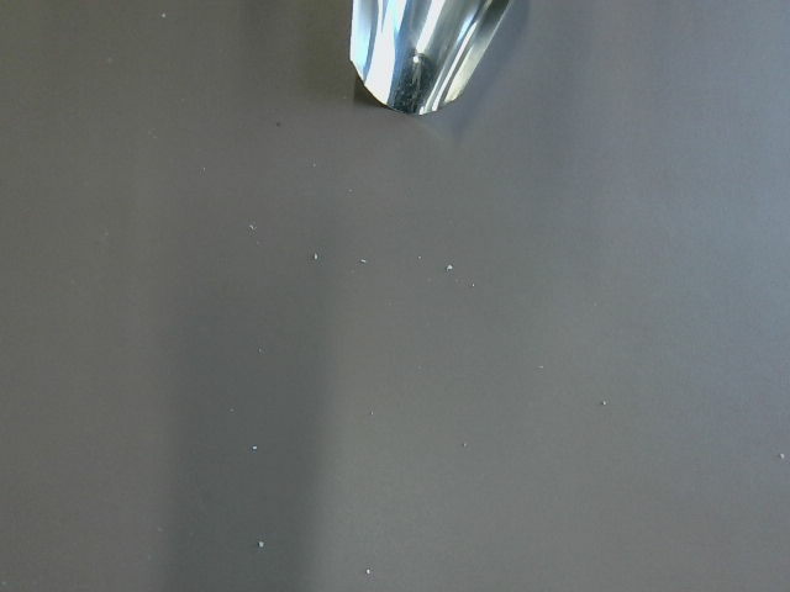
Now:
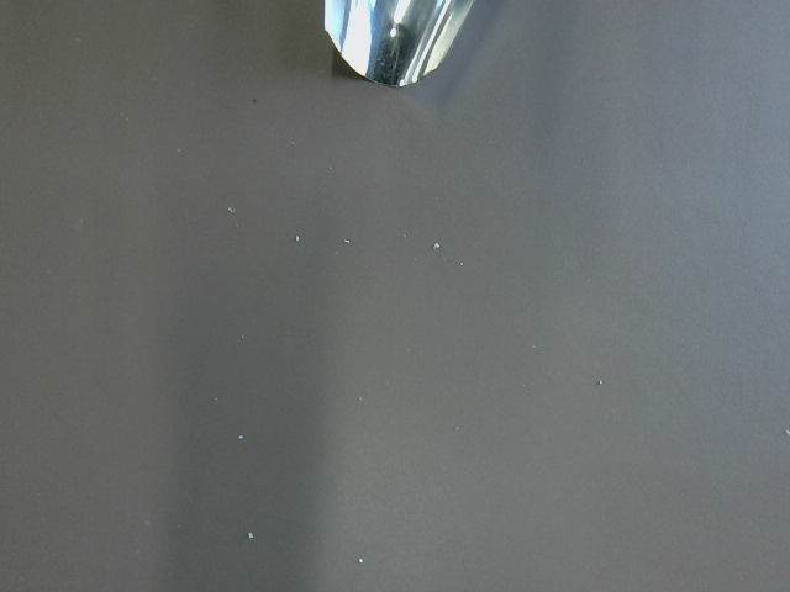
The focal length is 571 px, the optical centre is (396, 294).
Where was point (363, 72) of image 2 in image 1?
[384, 100]
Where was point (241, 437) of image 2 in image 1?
[254, 448]
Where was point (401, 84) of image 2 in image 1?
[421, 112]
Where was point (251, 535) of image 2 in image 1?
[261, 544]
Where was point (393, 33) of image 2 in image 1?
[414, 63]
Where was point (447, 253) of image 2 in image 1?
[459, 275]
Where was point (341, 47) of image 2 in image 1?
[364, 76]
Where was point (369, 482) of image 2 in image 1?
[378, 495]
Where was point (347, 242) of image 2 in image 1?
[363, 261]
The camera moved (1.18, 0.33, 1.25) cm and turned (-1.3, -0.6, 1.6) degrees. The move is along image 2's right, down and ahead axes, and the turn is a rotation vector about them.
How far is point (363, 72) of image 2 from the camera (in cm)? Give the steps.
Match in image 1: (384, 100)
Lens distortion: small
Without the rotation = (384, 100) rotated by (1.3, 0.6, -1.6) degrees = (384, 86)
Parallax in x = 384 − 363 = 21 px
Pixels from centre = 384 − 396 = -12 px
Depth = (focal length × move right − pixels from centre × move ahead) / parallax = (571 × 1.18 − (-12) × 1.25) / 21 = (673.78 − (-15)) / 21 = 688.78 / 21 = 32.8 cm
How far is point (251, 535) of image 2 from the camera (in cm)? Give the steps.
Match in image 1: (261, 544)
Lens distortion: small
Without the rotation = (261, 544) rotated by (1.3, 0.6, -1.6) degrees = (275, 532)
Parallax in x = 275 − 251 = 24 px
Pixels from centre = 275 − 396 = -121 px
Depth = (focal length × move right − pixels from centre × move ahead) / parallax = (571 × 1.18 − (-121) × 1.25) / 24 = (673.78 − (-151.25)) / 24 = 825.03 / 24 = 34.4 cm
